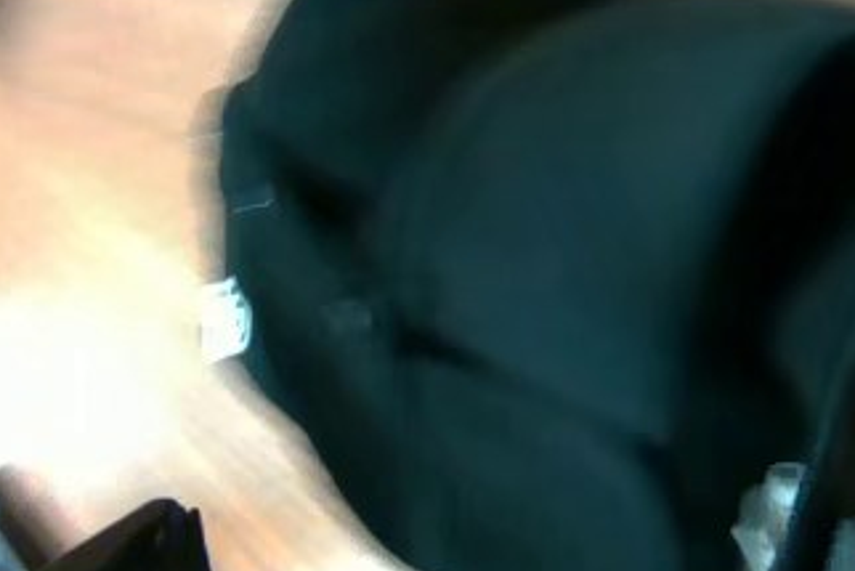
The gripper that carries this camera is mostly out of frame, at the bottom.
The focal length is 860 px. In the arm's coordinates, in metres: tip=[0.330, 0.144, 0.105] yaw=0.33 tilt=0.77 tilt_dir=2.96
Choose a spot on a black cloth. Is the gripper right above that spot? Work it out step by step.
Black cloth: pixel (622, 274)
Going straight down, the gripper lands at: (777, 407)
Error right in the picture ≈ -0.017 m
Error up in the picture ≈ 0.024 m
Picture right, in the arm's axes = (cos(yaw), sin(yaw)) = (cos(0.33), sin(0.33)) = (0.946, 0.324)
Picture up, in the arm's axes = (-sin(yaw), cos(yaw)) = (-0.324, 0.946)
Move = error right · picture right + error up · picture up = -0.017 · (0.946, 0.324) + 0.024 · (-0.324, 0.946) = (-0.024, 0.017) m
New position = tip + move = (0.330, 0.144) + (-0.024, 0.017) = (0.306, 0.161) m
Length of the move = √((-0.024)² + 0.017²) = 0.029 m
Lined up (within 0.02 m)? 0.029 ≥ 0.02, so no
